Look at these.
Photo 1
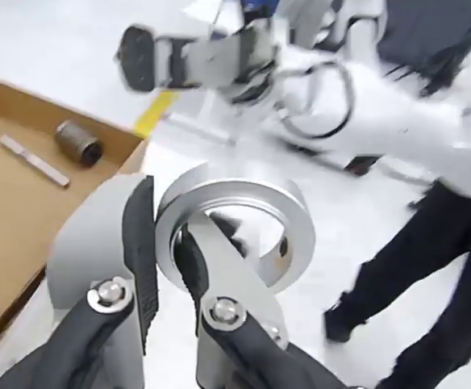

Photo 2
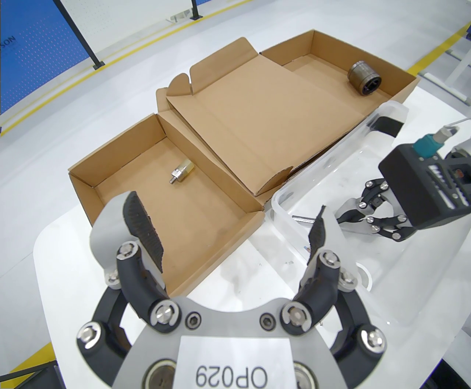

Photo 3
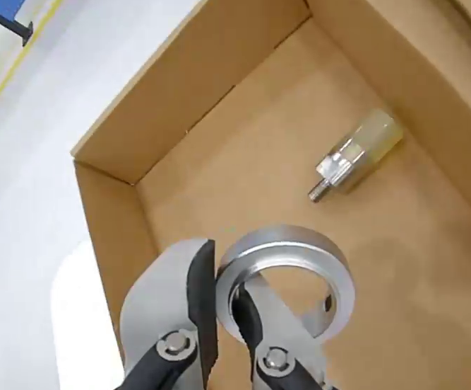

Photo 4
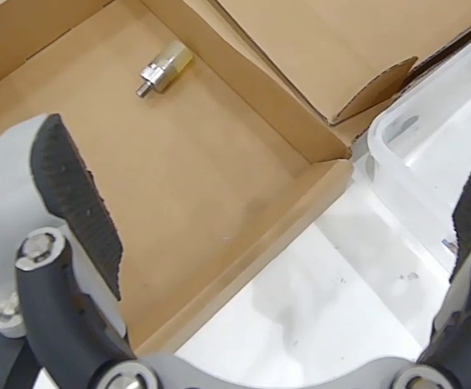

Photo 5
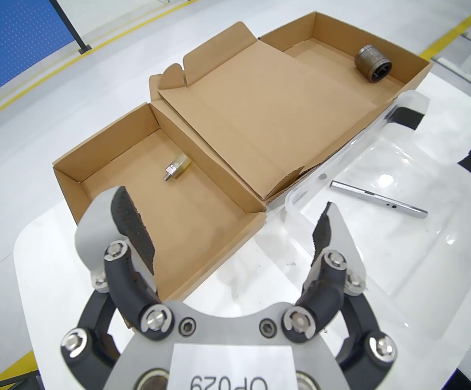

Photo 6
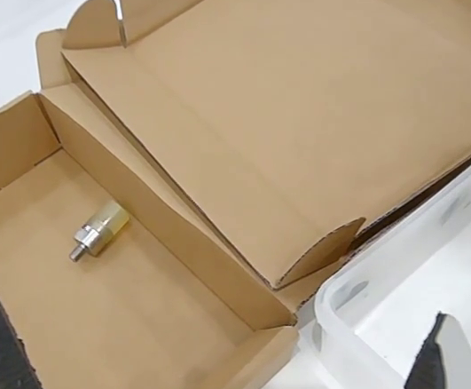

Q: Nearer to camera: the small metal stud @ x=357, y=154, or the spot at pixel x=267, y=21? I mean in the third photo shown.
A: The small metal stud @ x=357, y=154, by the look of it.
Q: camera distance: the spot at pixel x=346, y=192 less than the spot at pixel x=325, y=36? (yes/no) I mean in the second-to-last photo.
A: yes
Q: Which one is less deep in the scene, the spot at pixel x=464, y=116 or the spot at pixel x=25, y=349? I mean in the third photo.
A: It's the spot at pixel x=464, y=116.
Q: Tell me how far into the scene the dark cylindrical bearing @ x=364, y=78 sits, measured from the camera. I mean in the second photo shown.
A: Approximately 15.6 in.
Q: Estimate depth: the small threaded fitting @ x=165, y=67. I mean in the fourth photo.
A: 13.6 in.
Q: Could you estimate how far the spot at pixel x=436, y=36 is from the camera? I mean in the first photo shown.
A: Close to 168.6 in.
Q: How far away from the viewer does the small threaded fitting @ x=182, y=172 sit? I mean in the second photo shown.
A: About 13.9 in.
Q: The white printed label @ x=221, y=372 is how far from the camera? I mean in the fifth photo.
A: Around 1.9 in.
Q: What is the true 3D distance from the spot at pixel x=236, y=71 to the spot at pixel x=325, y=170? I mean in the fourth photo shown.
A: I get 4.6 in.
